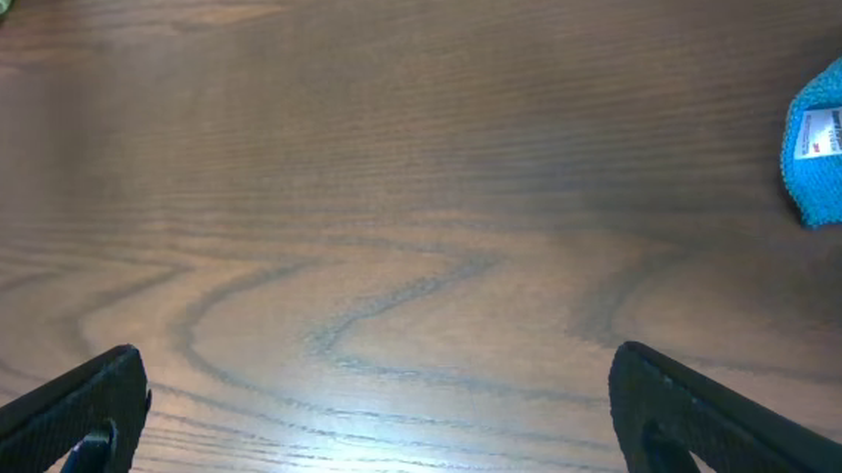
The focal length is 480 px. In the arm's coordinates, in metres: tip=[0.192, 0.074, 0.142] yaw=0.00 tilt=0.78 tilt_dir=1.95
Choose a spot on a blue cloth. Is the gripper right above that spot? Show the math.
Blue cloth: at (813, 176)
Where the gripper would land: (480, 359)
Error right in the image ≈ 0.146 m
Error up in the image ≈ 0.077 m
Image right, in the arm's axes = (cos(yaw), sin(yaw)) = (cos(0.00), sin(0.00)) = (1.000, 0.000)
Image up, in the arm's axes = (-sin(yaw), cos(yaw)) = (0.000, 1.000)
Move = error right * image right + error up * image up = 0.146 * (1.000, 0.000) + 0.077 * (0.000, 1.000) = (0.146, 0.077) m
Target = tip + move = (0.192, 0.074) + (0.146, 0.077) = (0.338, 0.151) m
Distance to move = sqrt(0.146^2 + 0.077^2) = 0.165 m
Lined up (within 0.02 m)? 0.165 >= 0.02, so no
